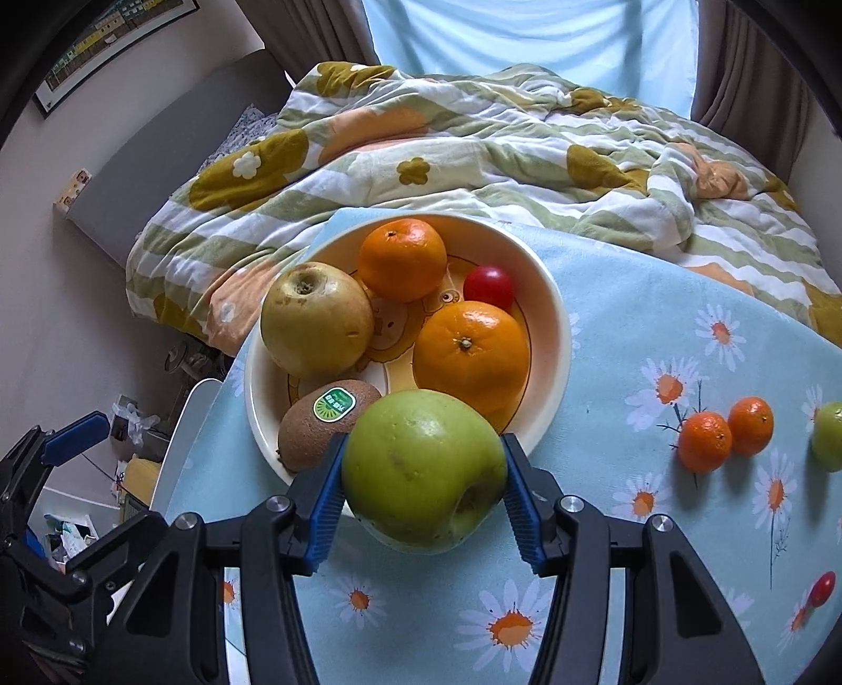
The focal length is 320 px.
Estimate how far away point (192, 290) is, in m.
0.61
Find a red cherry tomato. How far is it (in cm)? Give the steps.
Pixel: (487, 284)
Endpoints: (465, 279), (513, 292)
Span in the image = sqrt((513 - 465)**2 + (292 - 279)**2) = 50 px
True span ~ 3.0 cm
Distance from the camera = focal length * true span / span in the image = 320 * 3.0 / 50 = 19.2 cm
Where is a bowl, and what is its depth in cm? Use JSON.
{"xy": [472, 243], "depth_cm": 20.8}
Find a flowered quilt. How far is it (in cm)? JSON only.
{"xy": [519, 144], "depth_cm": 51.8}
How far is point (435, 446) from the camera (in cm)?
8.2
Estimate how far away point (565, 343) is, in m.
0.15
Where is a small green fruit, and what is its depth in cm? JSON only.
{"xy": [425, 469], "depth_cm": 8.0}
